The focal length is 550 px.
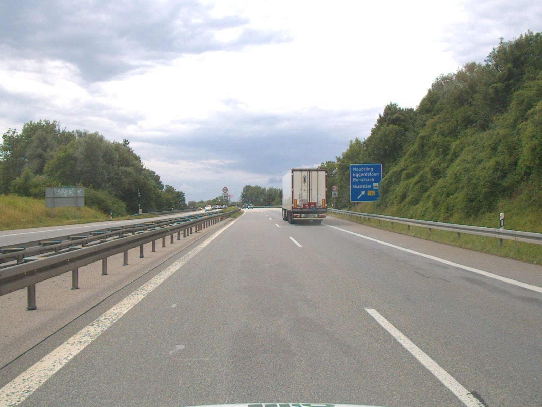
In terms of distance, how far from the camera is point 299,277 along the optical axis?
11.7 metres

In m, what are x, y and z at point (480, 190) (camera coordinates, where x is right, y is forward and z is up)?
(11.68, 30.65, 0.71)

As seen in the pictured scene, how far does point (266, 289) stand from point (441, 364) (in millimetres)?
4887

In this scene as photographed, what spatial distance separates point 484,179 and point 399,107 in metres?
37.5

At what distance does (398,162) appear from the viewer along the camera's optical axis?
196 ft

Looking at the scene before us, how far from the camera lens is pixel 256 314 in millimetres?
7653

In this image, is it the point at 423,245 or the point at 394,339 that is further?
the point at 423,245

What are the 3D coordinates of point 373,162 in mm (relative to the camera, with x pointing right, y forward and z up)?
(11563, 61961, 4386)

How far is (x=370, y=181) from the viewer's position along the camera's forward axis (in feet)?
192

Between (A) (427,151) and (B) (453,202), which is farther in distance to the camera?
(A) (427,151)

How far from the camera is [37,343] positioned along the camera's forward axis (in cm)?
598

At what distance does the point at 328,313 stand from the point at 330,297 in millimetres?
1415

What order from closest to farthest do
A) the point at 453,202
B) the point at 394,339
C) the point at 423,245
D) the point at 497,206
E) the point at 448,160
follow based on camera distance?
1. the point at 394,339
2. the point at 423,245
3. the point at 497,206
4. the point at 453,202
5. the point at 448,160

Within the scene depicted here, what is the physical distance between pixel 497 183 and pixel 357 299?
2419cm

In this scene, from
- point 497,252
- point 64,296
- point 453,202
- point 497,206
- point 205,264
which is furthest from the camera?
point 453,202

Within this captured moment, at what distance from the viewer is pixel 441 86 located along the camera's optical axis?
7609cm

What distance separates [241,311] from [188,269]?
5.22 meters

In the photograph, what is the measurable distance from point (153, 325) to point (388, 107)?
203ft

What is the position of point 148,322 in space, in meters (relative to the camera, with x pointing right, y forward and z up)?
(-1.57, 7.03, -1.46)

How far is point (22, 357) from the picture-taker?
5.41 metres

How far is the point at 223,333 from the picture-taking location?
6.50 metres

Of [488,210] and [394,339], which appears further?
[488,210]

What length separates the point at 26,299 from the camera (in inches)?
362
